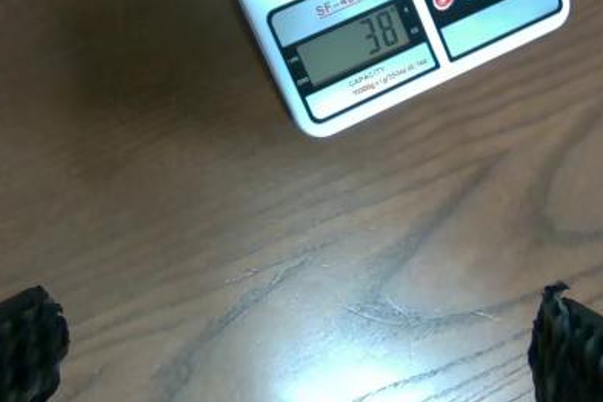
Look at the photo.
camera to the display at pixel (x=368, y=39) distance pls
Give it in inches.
About 9.1 in from the camera.
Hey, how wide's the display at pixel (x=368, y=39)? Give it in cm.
Around 1.9 cm across.
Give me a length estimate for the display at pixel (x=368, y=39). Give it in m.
My estimate is 0.051 m.
